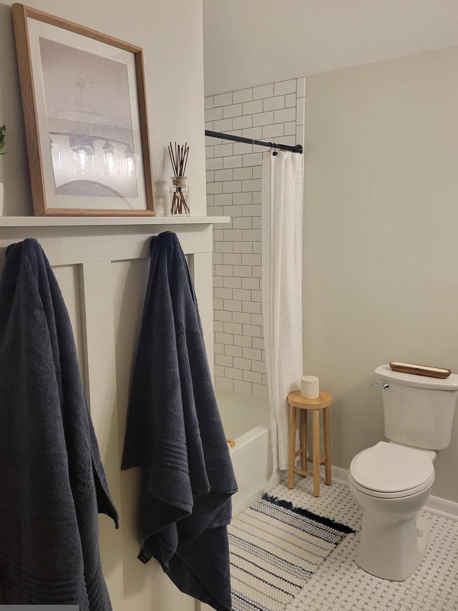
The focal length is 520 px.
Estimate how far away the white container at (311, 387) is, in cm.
300.3
